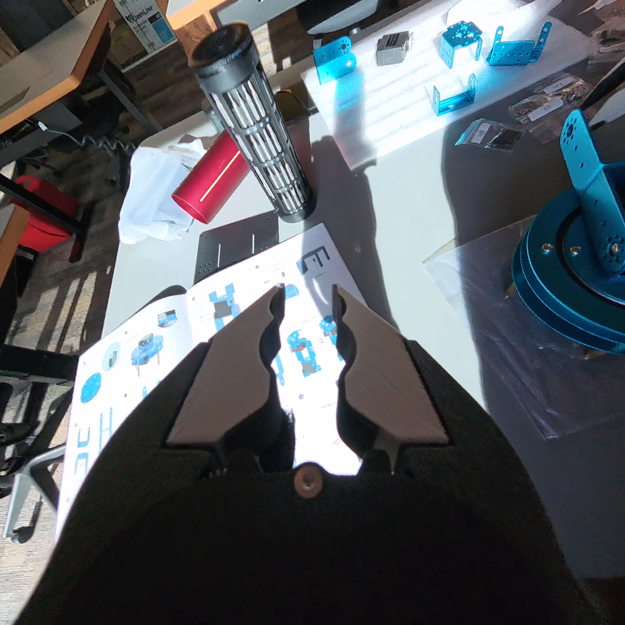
What's the distance to the blue round base assembly at (575, 287) from the camera position? 16.2cm
At what distance from the camera does point (133, 320) appear? 36.1cm
How far back from the lens is the white plastic bag at (152, 196)? 38.4cm
Please compute the straight-line distance between the grey servo at (392, 44) and the blue round base assembly at (575, 287). 45.3cm
From the camera, how far is the grey servo at (392, 44)? 39.3cm
Give me the range from the camera to the black plate at (236, 243). 37.2cm
closer one? the open instruction booklet at (152, 338) / point (82, 339) the open instruction booklet at (152, 338)
What depth would a depth sensor at the camera report for point (367, 424)? 6.7cm
